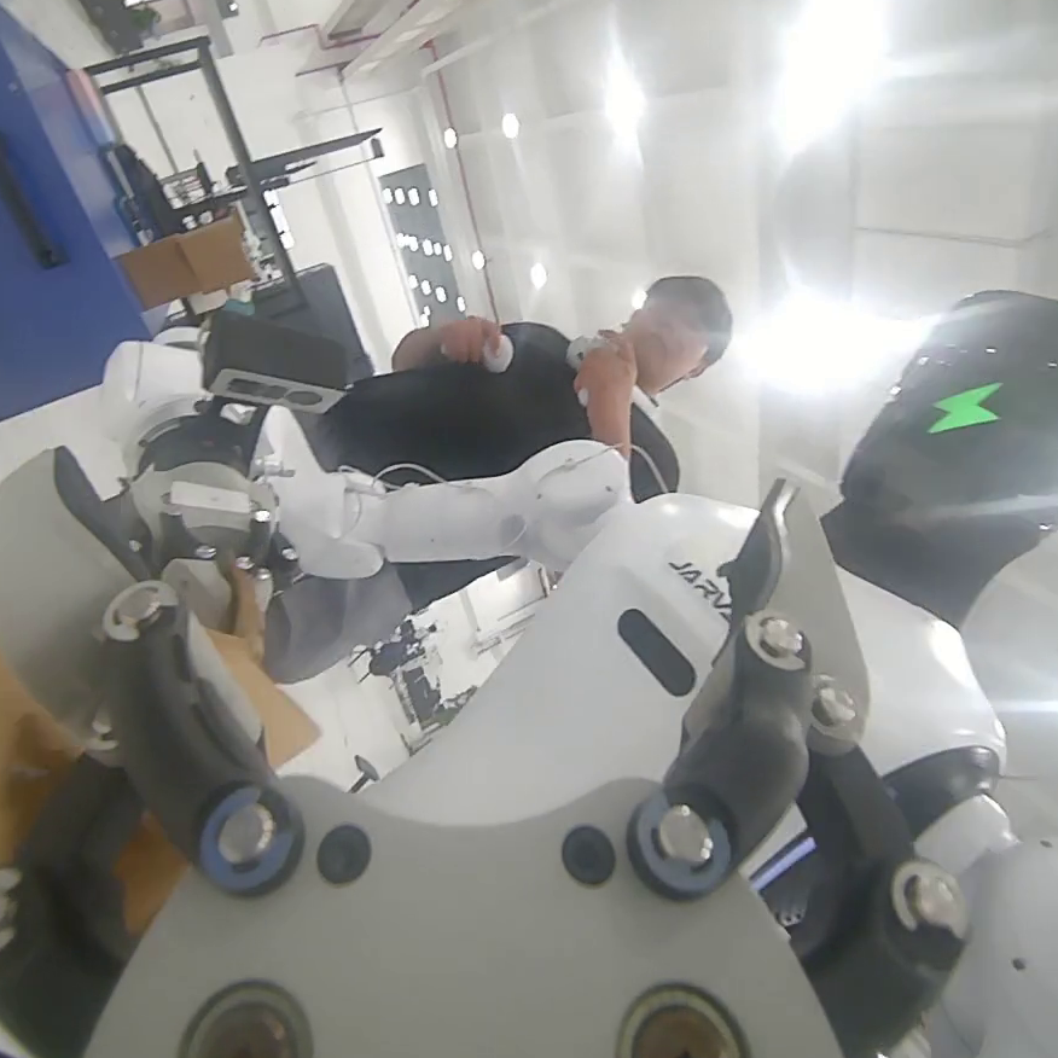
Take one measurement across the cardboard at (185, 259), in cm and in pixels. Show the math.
Physical size ≈ 8.5 cm
Edge pixels: (177, 234), (197, 294)
Apparent size = sqrt((197 - 177)^2 + (294 - 234)^2) = 63 px
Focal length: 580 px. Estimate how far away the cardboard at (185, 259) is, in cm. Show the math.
Distance from the camera = focal length * physical size / apparent size = 580 * 8.5 / 63 = 78.3 cm
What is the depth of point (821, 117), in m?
4.12
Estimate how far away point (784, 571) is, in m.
0.10
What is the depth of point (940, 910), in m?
0.06
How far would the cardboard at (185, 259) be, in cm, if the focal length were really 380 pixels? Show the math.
Distance from the camera = focal length * physical size / apparent size = 380 * 8.5 / 63 = 51.3 cm
